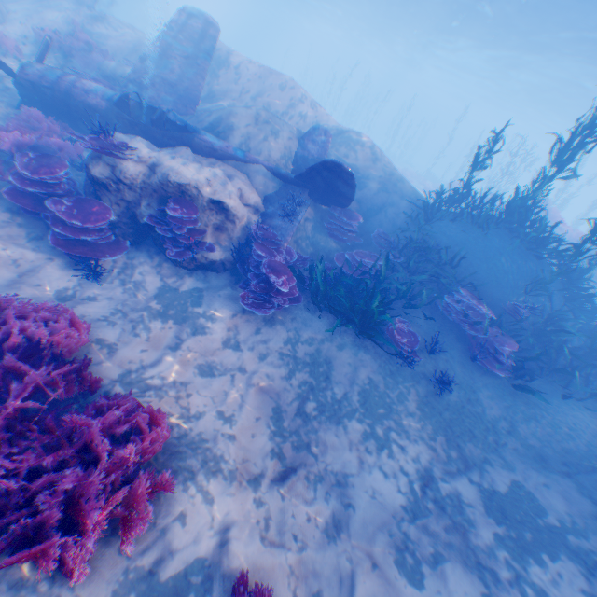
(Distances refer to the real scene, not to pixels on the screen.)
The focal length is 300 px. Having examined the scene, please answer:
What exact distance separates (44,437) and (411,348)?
716cm

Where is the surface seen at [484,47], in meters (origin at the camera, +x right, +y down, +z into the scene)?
(18.04, -24.37, 28.94)

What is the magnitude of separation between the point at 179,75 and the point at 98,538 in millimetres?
13599

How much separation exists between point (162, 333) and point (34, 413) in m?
2.59

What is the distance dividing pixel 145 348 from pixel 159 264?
2.52 m

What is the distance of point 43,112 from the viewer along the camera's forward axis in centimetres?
927

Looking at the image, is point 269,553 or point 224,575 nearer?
point 224,575

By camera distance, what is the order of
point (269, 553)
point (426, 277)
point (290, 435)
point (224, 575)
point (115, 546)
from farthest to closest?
1. point (426, 277)
2. point (290, 435)
3. point (269, 553)
4. point (224, 575)
5. point (115, 546)

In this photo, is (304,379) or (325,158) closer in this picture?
(304,379)

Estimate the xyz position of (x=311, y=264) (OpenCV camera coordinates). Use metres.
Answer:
(0.39, -1.05, 9.17)

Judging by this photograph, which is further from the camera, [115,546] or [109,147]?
[109,147]

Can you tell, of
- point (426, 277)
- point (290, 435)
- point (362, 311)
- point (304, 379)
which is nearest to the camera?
point (290, 435)

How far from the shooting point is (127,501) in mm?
3426

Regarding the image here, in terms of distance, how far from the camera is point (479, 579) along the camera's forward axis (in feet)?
13.4

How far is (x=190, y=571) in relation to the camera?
3318mm

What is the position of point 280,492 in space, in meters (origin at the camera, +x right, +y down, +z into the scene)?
(-0.28, 3.02, 4.63)

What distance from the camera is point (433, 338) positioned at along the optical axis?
751cm

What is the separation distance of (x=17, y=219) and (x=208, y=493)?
22.9ft

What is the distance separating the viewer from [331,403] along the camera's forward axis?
618 cm

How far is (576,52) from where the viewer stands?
22.0 metres

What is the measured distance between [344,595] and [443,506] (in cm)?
213

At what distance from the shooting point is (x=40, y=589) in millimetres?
2688

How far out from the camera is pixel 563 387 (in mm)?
7566
